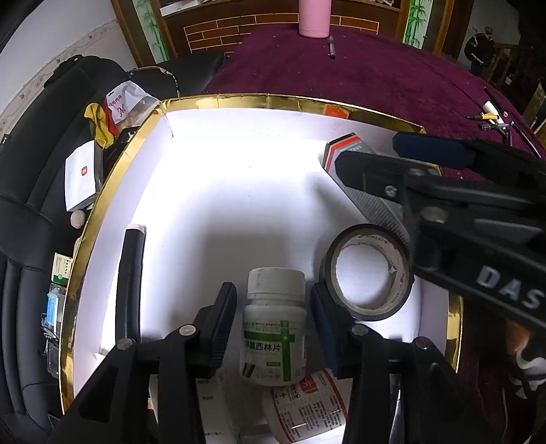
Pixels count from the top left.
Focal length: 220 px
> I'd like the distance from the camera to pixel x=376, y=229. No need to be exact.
Roughly 123mm from the viewpoint.
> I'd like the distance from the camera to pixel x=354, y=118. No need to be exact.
Roughly 148mm from the viewpoint.
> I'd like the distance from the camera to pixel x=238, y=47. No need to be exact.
Roughly 321mm from the viewpoint.
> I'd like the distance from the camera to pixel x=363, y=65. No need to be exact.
Roughly 272mm from the viewpoint.
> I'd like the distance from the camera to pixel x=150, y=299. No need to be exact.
Roughly 123mm from the viewpoint.
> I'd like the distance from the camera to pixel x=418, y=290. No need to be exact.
Roughly 121mm from the viewpoint.
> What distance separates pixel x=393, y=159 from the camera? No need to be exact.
Approximately 80mm.
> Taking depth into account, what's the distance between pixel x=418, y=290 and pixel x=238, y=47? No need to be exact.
My estimate is 467mm.
